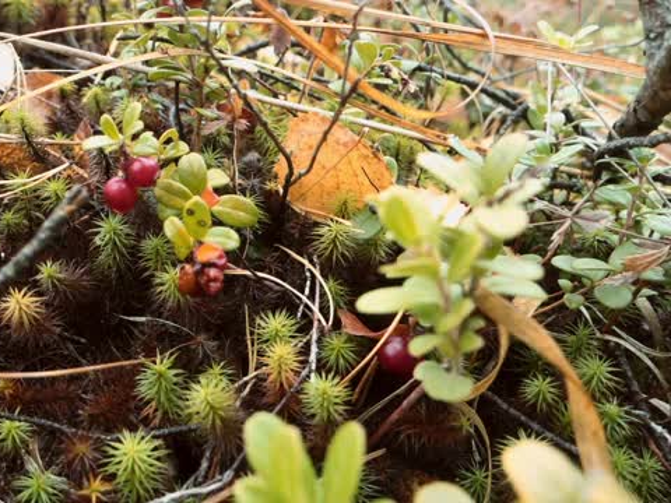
Prompt: The fallen dry leaf located at [330, 165] — how wide is it in reality? No need to be exact. Reply in plain English.
Response: About 4 centimeters, judging by the image.

Prompt: How do the fallen dry leaf located at [330, 165] and the dry grass blade located at [562, 365] compare, which is closer to the camera? Reply in plain English.
Response: The dry grass blade, by the look of it.

Prompt: Can you tell how far the green leaf located at [513, 287] is from the camera? No need to be exact. Reply in plain English.
Response: Approximately 28 centimeters.

Prompt: 3 centimeters of clearance, enough for the spiky moss tuft located at [213, 404]? (Y/N)
Response: Y.

Prompt: Measure the straight-line distance from the green leaf located at [513, 287] to the young green sprout located at [161, 387]. No need to be exact. Reply in plain English.
Response: Around 10 centimeters, point to point.

Prompt: What distance is the spiky moss tuft located at [213, 404] from the camera at? No need to be exact. Reply in plain English.
Response: Looks like 31 centimeters.

